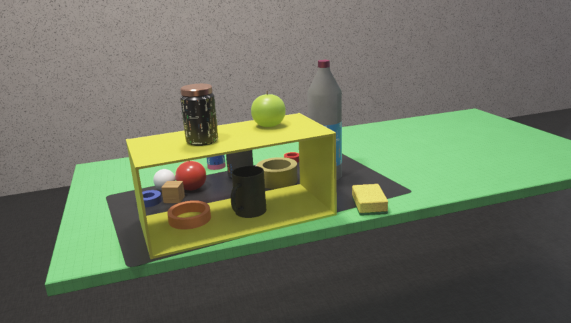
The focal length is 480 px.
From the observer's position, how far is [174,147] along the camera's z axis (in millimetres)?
980

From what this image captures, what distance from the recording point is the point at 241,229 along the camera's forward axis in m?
1.038

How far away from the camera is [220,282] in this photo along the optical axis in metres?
2.324

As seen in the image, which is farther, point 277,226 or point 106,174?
point 106,174

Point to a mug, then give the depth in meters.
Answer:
(248,192), 1.063 meters

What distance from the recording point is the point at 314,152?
3.707ft

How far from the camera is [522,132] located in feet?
5.190

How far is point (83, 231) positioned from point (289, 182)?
1.651ft

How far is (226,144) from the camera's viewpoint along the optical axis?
984 millimetres

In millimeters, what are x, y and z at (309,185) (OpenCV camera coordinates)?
(59, 59, 1196)

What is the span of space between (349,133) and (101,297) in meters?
1.437

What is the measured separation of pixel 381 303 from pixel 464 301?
0.362m

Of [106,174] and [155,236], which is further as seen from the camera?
[106,174]

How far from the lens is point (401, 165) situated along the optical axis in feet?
4.452

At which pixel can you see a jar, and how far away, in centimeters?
(198, 114), 95.3 centimeters

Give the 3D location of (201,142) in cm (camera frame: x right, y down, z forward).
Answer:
(-16.9, -3.7, 97.4)

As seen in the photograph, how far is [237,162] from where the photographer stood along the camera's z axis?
1.292 m

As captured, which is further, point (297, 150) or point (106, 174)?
point (297, 150)

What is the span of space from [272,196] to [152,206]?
11.60 inches
